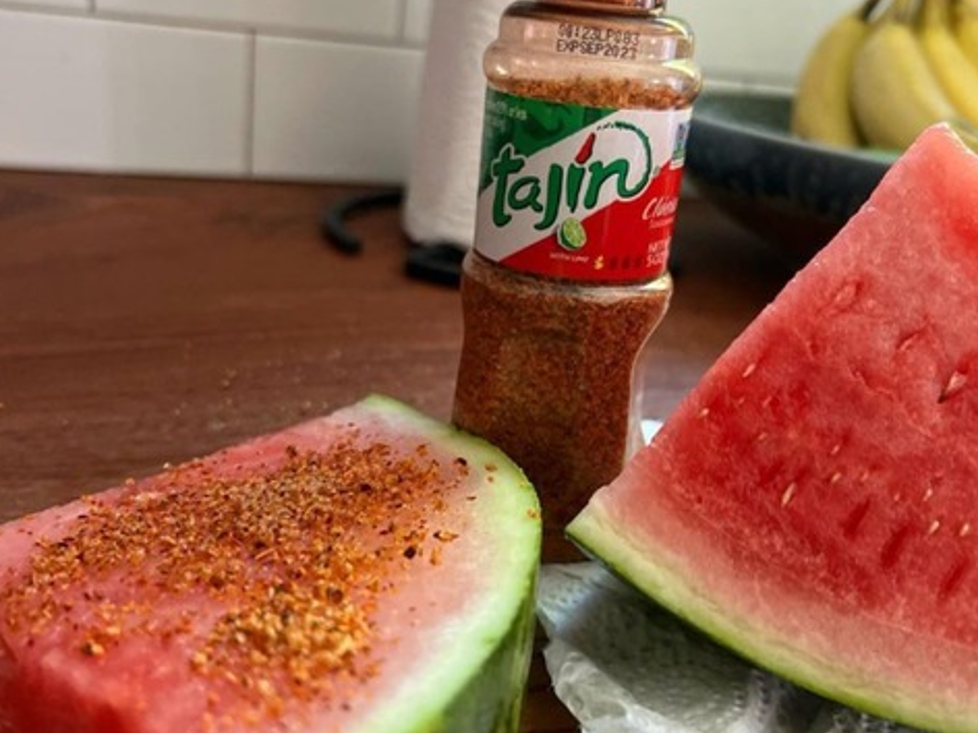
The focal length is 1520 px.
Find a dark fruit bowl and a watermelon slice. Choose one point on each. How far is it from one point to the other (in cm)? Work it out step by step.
Dark fruit bowl: at (844, 181), depth ≈ 47.3 cm
Watermelon slice: at (910, 477), depth ≈ 32.0 cm
Gap in the image plane ≈ 8.3 cm
Depth gap = 47.3 − 32.0 = 15.3 cm
Distance = √(gap in the image plane² + depth gap²) = √(8.3² + 15.3²) = 17.4 cm
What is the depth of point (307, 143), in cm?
57.6
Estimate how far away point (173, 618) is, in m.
0.284
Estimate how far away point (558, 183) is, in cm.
34.6
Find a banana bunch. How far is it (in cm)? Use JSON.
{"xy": [941, 77], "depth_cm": 55.5}
